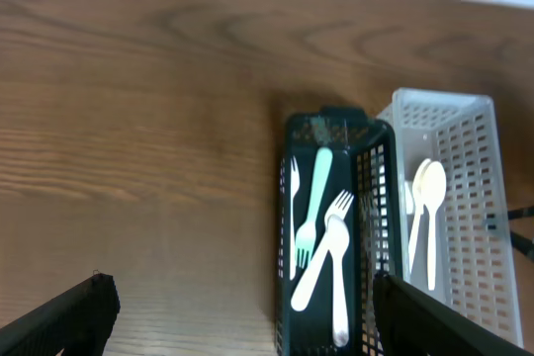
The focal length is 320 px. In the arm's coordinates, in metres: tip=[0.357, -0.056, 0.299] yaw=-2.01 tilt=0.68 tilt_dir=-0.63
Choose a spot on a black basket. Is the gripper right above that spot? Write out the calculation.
Black basket: pixel (339, 129)
Spot straight below the gripper: (202, 256)
Error right in the picture ~ 0.151 m
Error up in the picture ~ 0.148 m
Picture right, in the arm's axes = (cos(yaw), sin(yaw)) = (cos(-2.01), sin(-2.01)) = (-0.425, -0.905)
Picture up, in the arm's axes = (-sin(yaw), cos(yaw)) = (0.905, -0.425)
Move = error right * picture right + error up * picture up = 0.151 * (-0.425, -0.905) + 0.148 * (0.905, -0.425) = (0.070, -0.200) m
New position = tip + move = (0.357, -0.056) + (0.070, -0.200) = (0.427, -0.256) m
Length of the move = sqrt(0.070**2 + (-0.200)**2) = 0.212 m
Lined up (within 0.02 m)? 0.212 >= 0.02, so no
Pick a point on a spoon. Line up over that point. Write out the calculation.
Spoon: pixel (433, 179)
Spot straight below the gripper: (202, 256)
Error right in the picture ~ 0.304 m
Error up in the picture ~ 0.104 m
Picture right, in the arm's axes = (cos(yaw), sin(yaw)) = (cos(-2.01), sin(-2.01)) = (-0.425, -0.905)
Picture up, in the arm's axes = (-sin(yaw), cos(yaw)) = (0.905, -0.425)
Move = error right * picture right + error up * picture up = 0.304 * (-0.425, -0.905) + 0.104 * (0.905, -0.425) = (-0.035, -0.319) m
New position = tip + move = (0.357, -0.056) + (-0.035, -0.319) = (0.322, -0.375) m
Length of the move = sqrt((-0.035)**2 + (-0.319)**2) = 0.321 m
Lined up already (within 0.02 m)? 0.321 >= 0.02, so no
